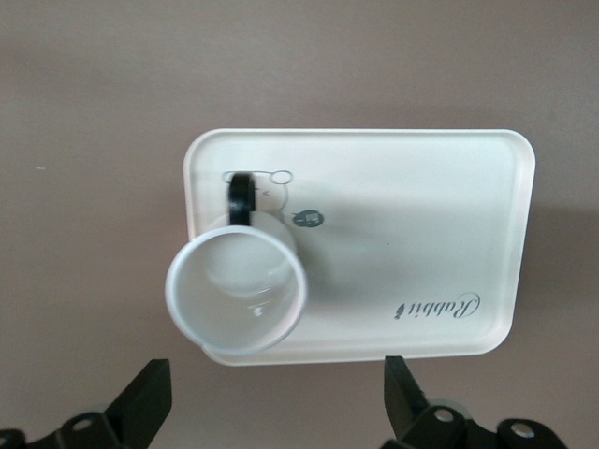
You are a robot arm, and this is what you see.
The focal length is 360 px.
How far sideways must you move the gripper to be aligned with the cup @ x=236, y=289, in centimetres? 5.1 centimetres to the left to line up with the cup @ x=236, y=289.
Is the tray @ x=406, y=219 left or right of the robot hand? The tray @ x=406, y=219? right.
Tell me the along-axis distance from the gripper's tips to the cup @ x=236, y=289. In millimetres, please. About 171 millimetres.
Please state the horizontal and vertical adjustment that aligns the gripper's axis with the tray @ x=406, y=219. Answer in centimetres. The sideways and vertical offset from the gripper's axis to the tray @ x=406, y=219 is 10.6 centimetres to the right and 5.6 centimetres up.
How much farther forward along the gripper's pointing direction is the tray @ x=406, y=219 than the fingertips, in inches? The tray @ x=406, y=219: 6.8 inches.
